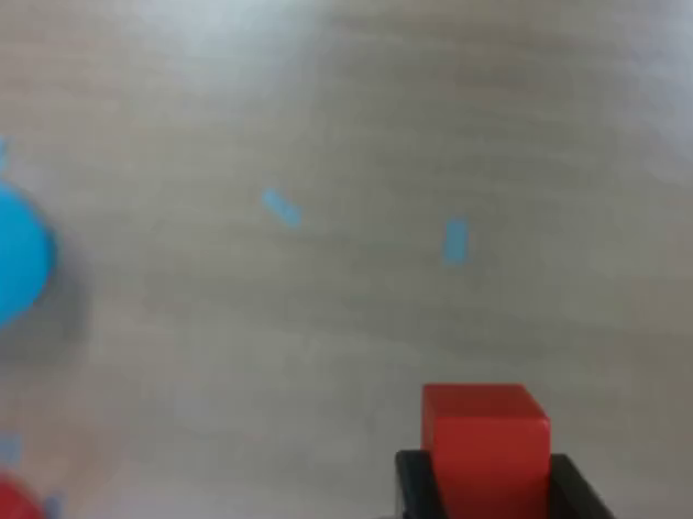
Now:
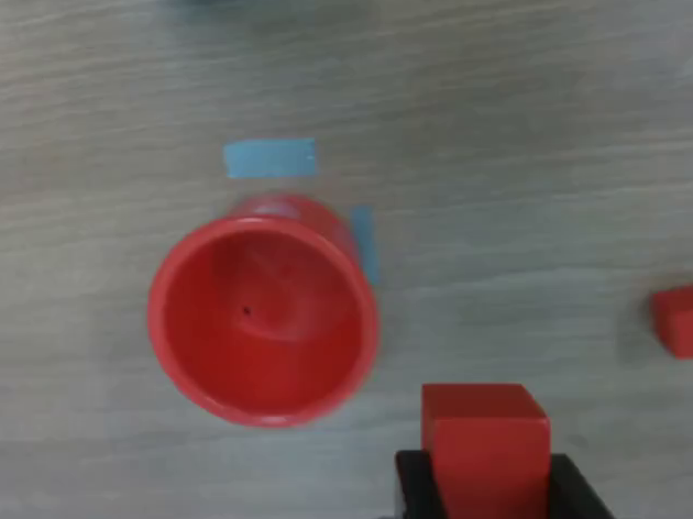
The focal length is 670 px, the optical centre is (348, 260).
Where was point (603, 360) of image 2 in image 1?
out of view
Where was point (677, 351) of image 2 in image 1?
out of view
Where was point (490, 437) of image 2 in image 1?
moved
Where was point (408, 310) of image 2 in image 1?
out of view
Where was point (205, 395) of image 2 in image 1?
out of view
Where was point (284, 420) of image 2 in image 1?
out of view
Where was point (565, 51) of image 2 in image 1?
[224, 422]
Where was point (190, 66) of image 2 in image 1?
out of view
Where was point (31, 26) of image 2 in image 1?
out of view
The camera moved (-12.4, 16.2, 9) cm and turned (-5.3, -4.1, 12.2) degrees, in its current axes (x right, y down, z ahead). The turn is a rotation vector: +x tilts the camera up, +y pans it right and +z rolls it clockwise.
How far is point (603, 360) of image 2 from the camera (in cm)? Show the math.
Match in image 1: out of view, so can't triangulate
Depth by eye ~ 35.7 cm
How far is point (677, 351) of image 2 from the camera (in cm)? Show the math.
Match in image 1: out of view, so can't triangulate
Depth by eye ~ 32.4 cm
